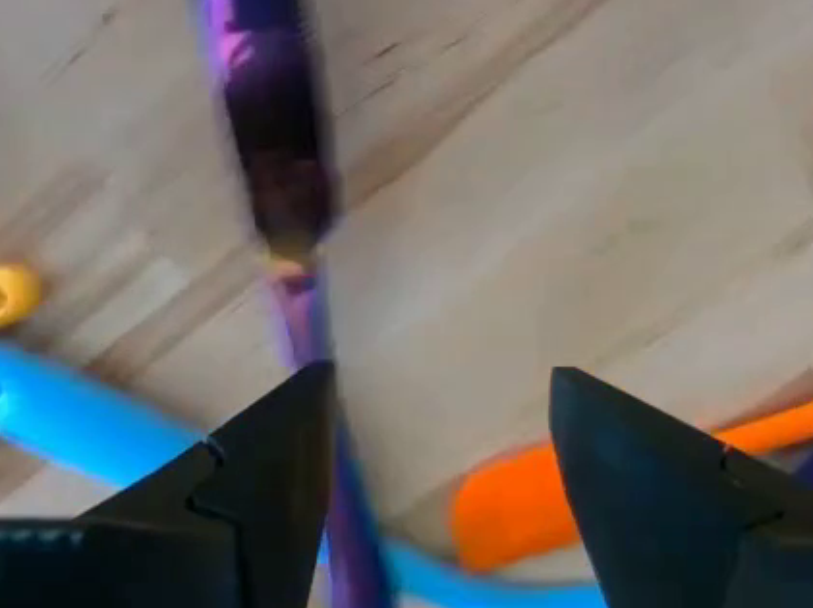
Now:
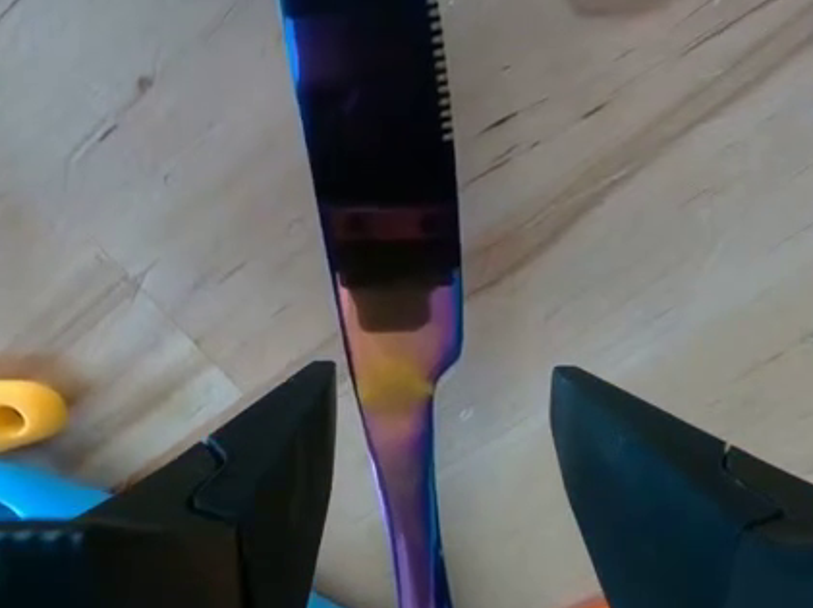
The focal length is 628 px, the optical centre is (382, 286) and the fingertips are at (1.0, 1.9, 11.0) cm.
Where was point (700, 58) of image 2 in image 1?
[532, 2]
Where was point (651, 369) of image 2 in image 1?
[517, 251]
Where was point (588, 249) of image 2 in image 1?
[460, 152]
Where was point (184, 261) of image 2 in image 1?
[139, 167]
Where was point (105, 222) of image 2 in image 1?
[74, 133]
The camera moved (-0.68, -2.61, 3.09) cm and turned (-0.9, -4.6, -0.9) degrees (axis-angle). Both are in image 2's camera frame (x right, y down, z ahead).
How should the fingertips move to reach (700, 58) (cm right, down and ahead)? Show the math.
Match in image 1: (532, 2)
Lens distortion: small
Corrected for the turn = (532, 2) rotated by (0.9, 4.6, 0.9) degrees = (592, -14)
Parallax in x = 592 − 700 = -108 px
Pixels from centre = 592 − 382 = 210 px
Depth = (focal length × move right − pixels from centre × move ahead) / parallax = (628 × (-0.68) − 210 × 3.09) / (-108) = (-427.04 − 648.9) / (-108) = -1075.94 / (-108) = 10.0 cm
Right of the camera = (x − centre x) × depth / focal length = (700 − 382) × 10.0 / 628 = 5.1 cm
Down from the camera = (y − centre y) × depth / focal length = (58 − 286) × 10.0 / 628 = -3.6 cm
Offset = (right, down, depth) − fingertips = (5.1, -3.6, 10.0) − (1.0, 1.9, 11.0) = (4.1, -5.5, -1.0) cm
Between the fingers? no
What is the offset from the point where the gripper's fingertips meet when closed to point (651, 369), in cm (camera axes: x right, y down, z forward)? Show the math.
Match in image 1: (517, 251)
Lens distortion: small
Corrected for the turn = (517, 251) rotated by (0.9, 4.6, 0.9) degrees = (572, 243)
Parallax in y = 243 − 369 = -126 px
Pixels from centre = 243 − 286 = -43 px
Depth = (focal length × move down − pixels from centre × move ahead) / parallax = (628 × (-2.61) − (-43) × 3.09) / (-126) = (-1639.08 − (-132.87)) / (-126) = -1506.21 / (-126) = 12.0 cm
Right of the camera = (x − centre x) × depth / focal length = (651 − 382) × 12.0 / 628 = 5.1 cm
Down from the camera = (y − centre y) × depth / focal length = (369 − 286) × 12.0 / 628 = 1.6 cm
Offset = (right, down, depth) − fingertips = (5.1, 1.6, 12.0) − (1.0, 1.9, 11.0) = (4.1, -0.3, 1.0) cm
Between the fingers? maybe
